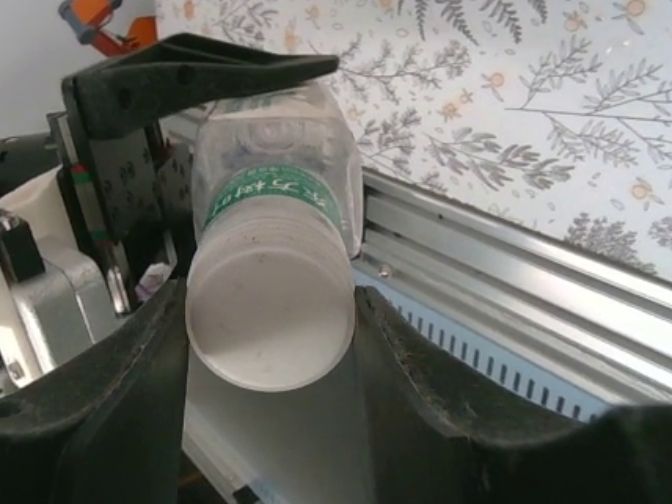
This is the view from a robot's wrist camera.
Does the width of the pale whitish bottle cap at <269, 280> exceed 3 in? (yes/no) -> No.
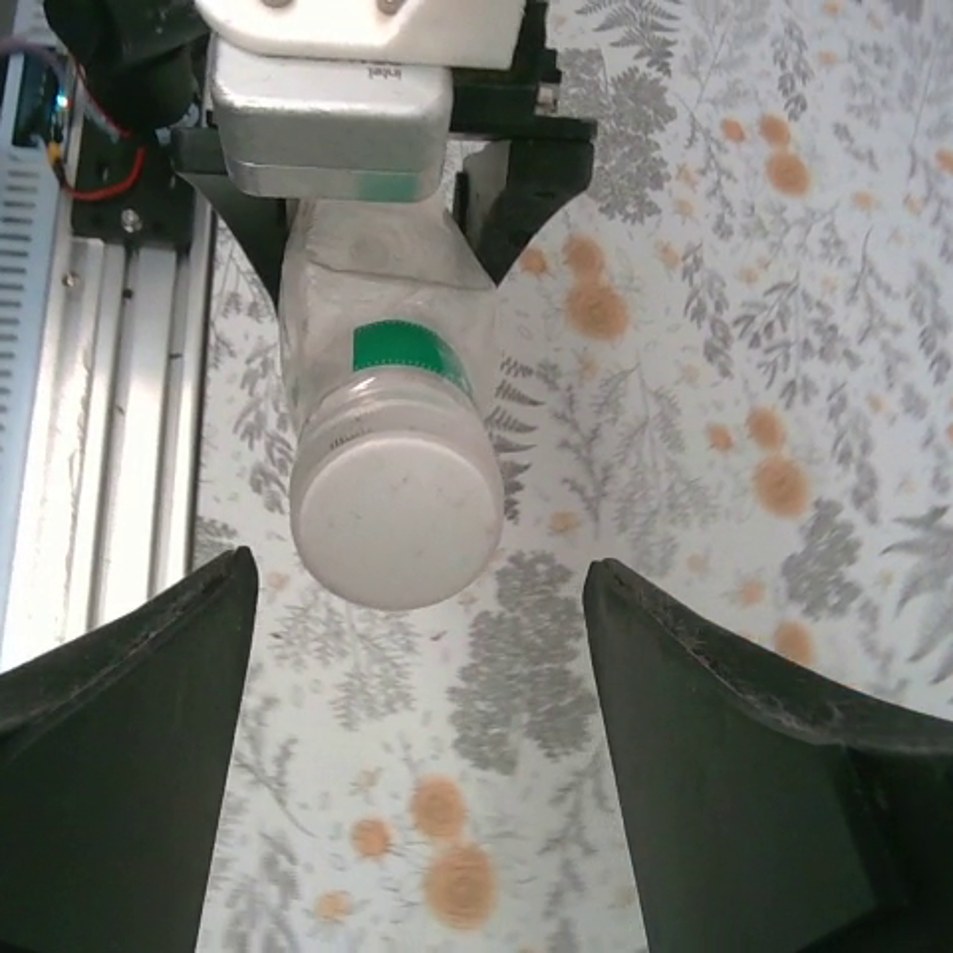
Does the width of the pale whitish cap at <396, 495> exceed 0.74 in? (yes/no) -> Yes.
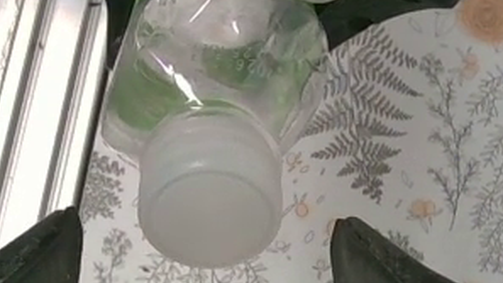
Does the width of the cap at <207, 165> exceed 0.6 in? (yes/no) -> Yes.
